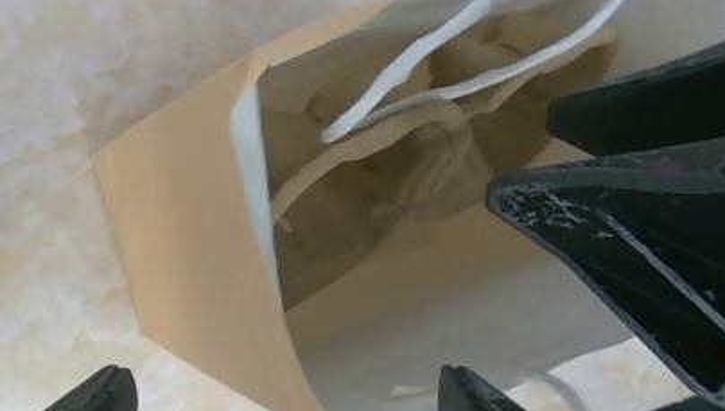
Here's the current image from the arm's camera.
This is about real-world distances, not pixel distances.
| point [655, 243] to point [672, 79] dist | 4.7 cm |
| spatial distance point [404, 243] to point [257, 212] | 15.4 cm |
| camera range to point [517, 182] | 21.2 cm |
| point [257, 212] vs point [404, 243] nearer | point [257, 212] |
| point [517, 182] / point [318, 0] distance | 33.0 cm |
| nearest to cam (point [318, 0]|point [672, 79]) | point [672, 79] |
| camera depth of point [345, 244] | 33.9 cm |
